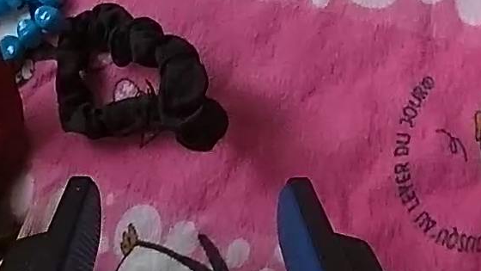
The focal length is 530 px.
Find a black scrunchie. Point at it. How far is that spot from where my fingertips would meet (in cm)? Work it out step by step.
Where the fingertips would meet: at (185, 204), depth ~ 12.9 cm
Black scrunchie: at (182, 107), depth ~ 13.4 cm
Forward = object depth - fingertip depth = 13.4 - 12.9 = 0.5 cm
Right of the fingertips ~ -0.1 cm
Down from the fingertips ~ -2.4 cm
Total distance = sqrt(forward**2 + right**2 + down**2) = sqrt(0.5**2 + (-0.1)**2 + (-2.4)**2) = 2.5 cm
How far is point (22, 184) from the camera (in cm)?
17.6
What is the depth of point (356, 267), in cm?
8.4
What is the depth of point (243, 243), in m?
0.146
